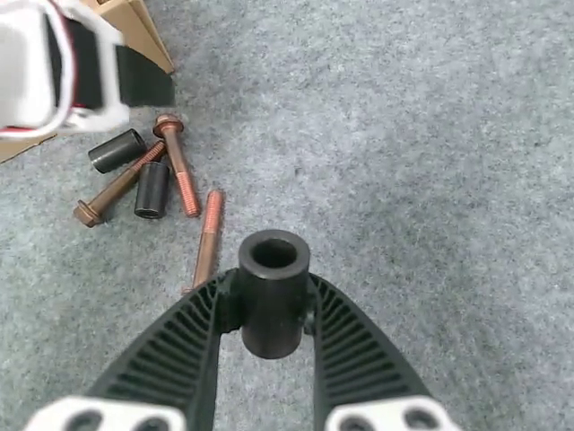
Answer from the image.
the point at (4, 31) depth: 14.0cm
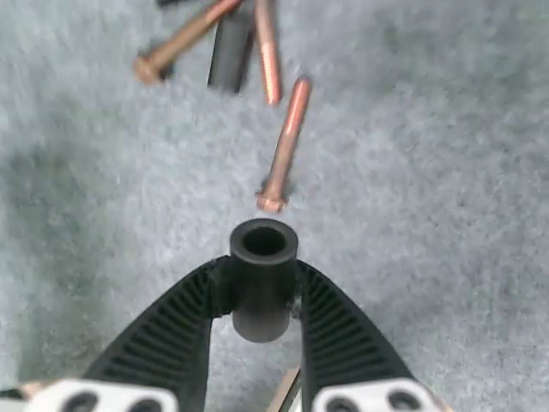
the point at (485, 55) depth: 21.0cm
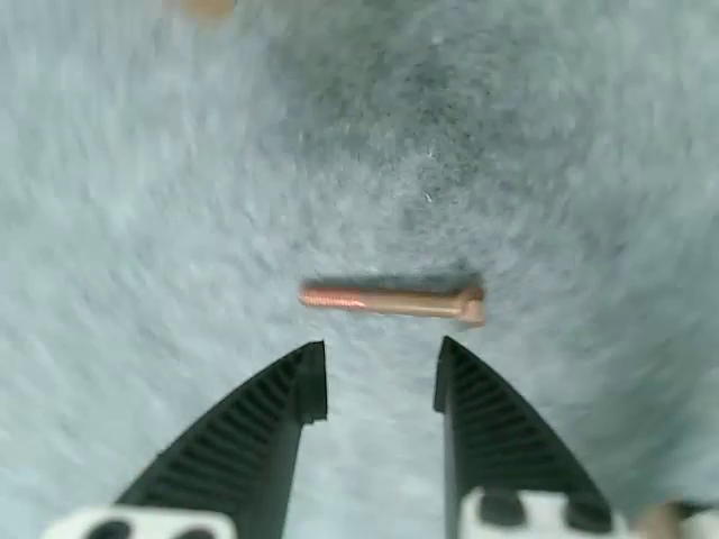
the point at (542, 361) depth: 20.7cm
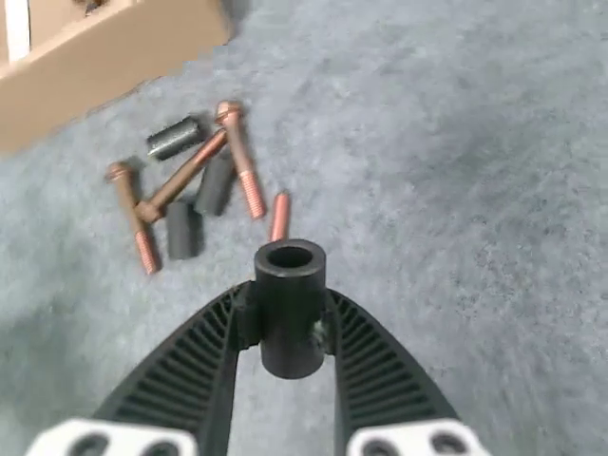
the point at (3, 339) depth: 29.6cm
